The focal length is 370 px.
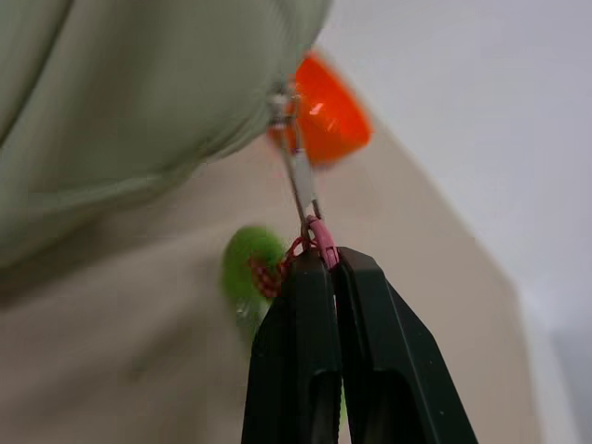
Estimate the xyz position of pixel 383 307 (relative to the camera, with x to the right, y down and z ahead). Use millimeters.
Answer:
(16, 16, 69)

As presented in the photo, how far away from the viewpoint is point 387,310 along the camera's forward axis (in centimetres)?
6.9

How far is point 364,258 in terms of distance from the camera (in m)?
0.087

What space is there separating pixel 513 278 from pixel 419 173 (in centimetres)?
24.5

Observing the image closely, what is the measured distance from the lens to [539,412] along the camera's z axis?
40.5cm

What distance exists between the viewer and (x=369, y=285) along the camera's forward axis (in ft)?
0.241

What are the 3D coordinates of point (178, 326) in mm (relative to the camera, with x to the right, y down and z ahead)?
(-52, 46, 162)

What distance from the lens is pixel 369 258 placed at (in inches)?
3.42

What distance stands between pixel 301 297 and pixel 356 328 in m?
0.012

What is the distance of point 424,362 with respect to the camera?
6.2 cm

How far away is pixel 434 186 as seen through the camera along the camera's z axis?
62.9cm

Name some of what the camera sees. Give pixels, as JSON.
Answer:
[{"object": "green plush keychain", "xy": [248, 270]}, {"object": "small pink ring", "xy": [318, 239]}]

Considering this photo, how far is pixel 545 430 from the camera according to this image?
15.30 inches

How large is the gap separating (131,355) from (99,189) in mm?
85
